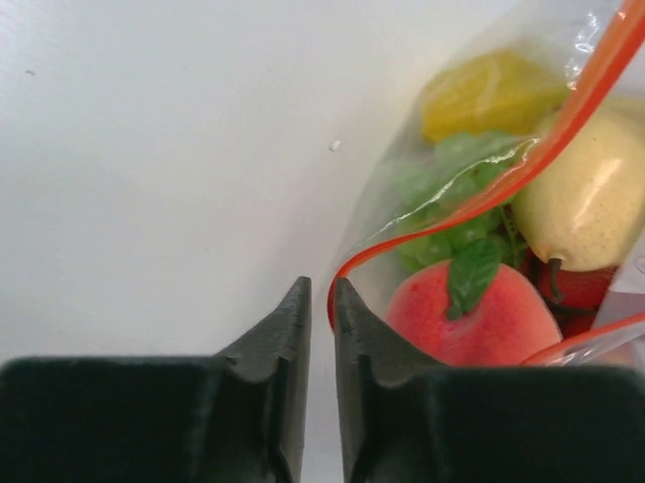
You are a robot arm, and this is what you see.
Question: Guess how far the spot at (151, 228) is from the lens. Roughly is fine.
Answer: 17 cm

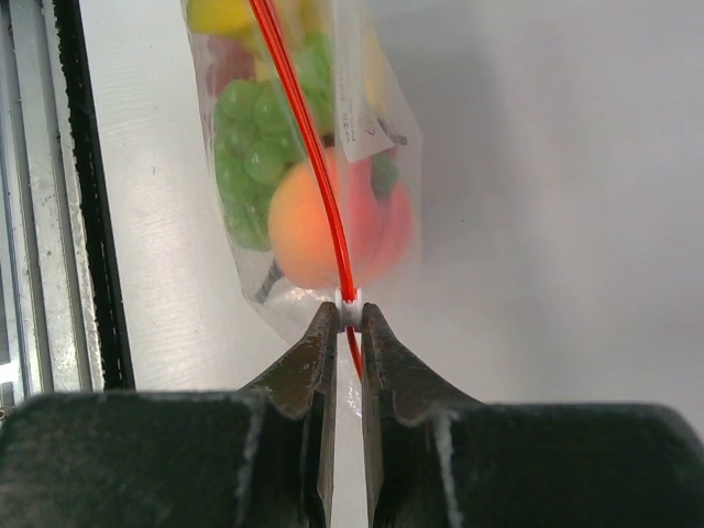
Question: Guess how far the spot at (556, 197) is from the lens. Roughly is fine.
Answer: 37 cm

